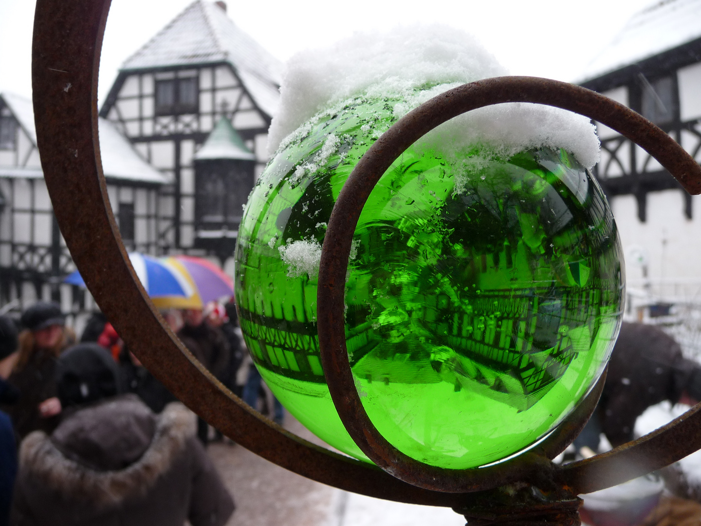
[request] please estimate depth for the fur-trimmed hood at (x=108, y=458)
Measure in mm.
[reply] 2382 mm.
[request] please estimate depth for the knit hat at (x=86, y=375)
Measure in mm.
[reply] 2577 mm.
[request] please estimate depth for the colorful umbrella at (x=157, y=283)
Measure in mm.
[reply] 4843 mm.
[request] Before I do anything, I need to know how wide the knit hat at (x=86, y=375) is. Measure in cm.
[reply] 21.5 cm.
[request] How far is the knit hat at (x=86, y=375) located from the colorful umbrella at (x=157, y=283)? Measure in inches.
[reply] 90.6 in.
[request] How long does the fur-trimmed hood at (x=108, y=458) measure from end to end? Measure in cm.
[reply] 53.8 cm.
